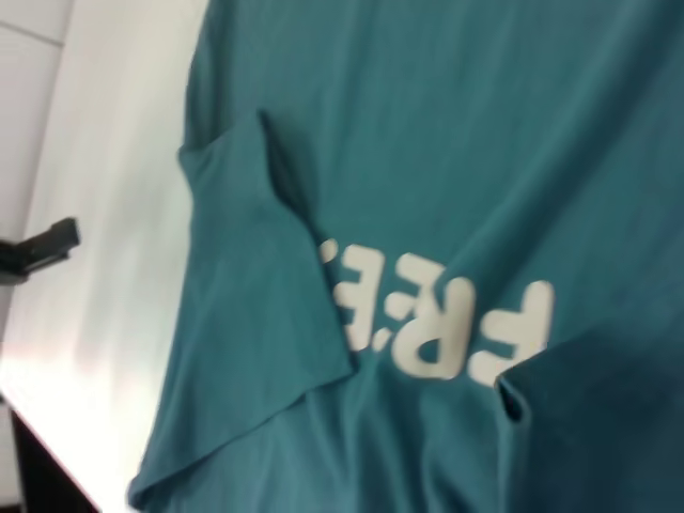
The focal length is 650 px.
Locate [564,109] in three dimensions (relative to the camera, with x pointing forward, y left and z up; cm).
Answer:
(26.5, -8.8, 6.1)

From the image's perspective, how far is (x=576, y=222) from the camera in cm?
25.4

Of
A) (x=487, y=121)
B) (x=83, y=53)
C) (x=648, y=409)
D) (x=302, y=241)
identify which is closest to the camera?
(x=648, y=409)

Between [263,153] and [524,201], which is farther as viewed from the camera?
[263,153]

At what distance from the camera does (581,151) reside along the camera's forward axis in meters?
0.26

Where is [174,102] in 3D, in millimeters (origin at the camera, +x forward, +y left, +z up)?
(541, 144, 131)

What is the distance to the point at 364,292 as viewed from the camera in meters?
0.34

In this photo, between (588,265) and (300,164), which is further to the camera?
(300,164)

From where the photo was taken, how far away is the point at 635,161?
0.795 ft

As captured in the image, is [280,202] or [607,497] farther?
[280,202]

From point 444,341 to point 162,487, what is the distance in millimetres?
259

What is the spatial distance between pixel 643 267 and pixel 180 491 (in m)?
0.33

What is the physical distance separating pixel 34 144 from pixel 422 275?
70.2cm

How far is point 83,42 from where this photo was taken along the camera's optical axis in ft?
2.41

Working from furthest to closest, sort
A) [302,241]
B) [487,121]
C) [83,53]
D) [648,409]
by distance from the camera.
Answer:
[83,53] > [302,241] > [487,121] > [648,409]

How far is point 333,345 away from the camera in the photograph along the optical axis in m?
0.35

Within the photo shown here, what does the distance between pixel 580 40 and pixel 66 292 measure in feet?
1.79

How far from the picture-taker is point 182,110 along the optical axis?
52.8 cm

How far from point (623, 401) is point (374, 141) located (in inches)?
7.35

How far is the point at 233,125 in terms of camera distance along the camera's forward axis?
45.7cm

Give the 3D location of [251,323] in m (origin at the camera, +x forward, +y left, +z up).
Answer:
(0.400, 0.059, -0.039)

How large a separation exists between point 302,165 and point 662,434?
24.7cm

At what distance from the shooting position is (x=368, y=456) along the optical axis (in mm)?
303
